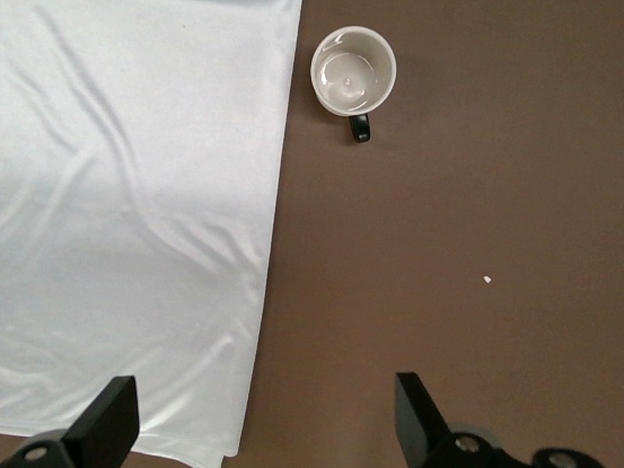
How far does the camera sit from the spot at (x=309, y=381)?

The spot at (x=309, y=381) sits about 63.6cm away.

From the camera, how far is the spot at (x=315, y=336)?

Its depth is about 62.3cm.

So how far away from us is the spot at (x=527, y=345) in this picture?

Close to 62.2cm.

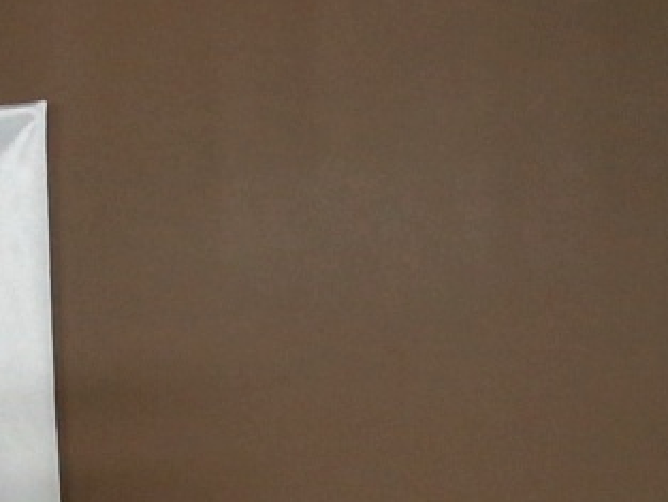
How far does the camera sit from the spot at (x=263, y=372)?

The spot at (x=263, y=372) sits about 59.0cm away.

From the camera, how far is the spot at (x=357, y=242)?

Its depth is about 60.6cm.

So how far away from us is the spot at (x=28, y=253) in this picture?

Close to 56.8cm.

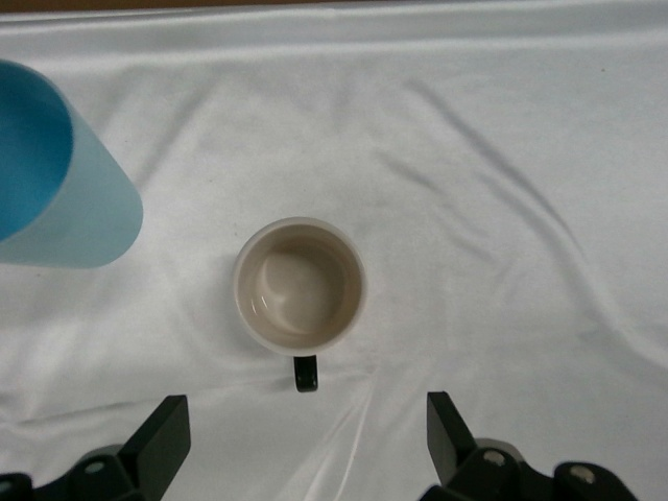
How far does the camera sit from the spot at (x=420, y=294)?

The spot at (x=420, y=294) sits about 36.2cm away.

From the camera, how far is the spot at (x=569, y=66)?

Its depth is about 39.4cm.

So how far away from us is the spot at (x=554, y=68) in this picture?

Close to 39.3cm.

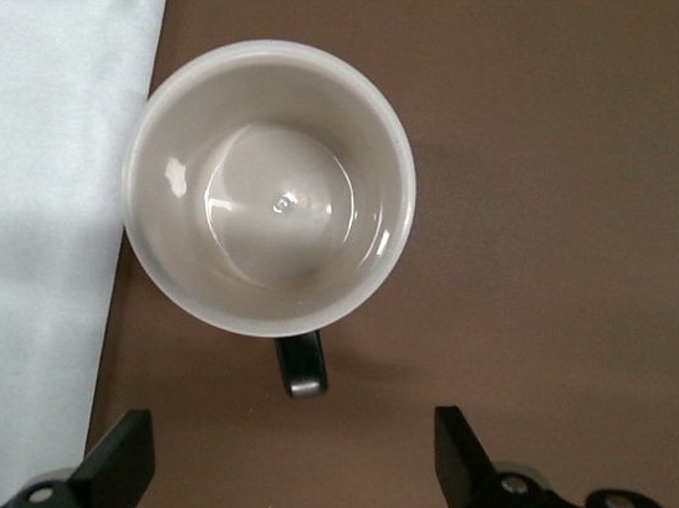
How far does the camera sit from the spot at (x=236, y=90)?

The spot at (x=236, y=90) sits about 17.9cm away.

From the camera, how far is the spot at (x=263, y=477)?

Its depth is about 24.1cm.

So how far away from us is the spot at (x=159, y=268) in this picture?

Close to 15.3cm.

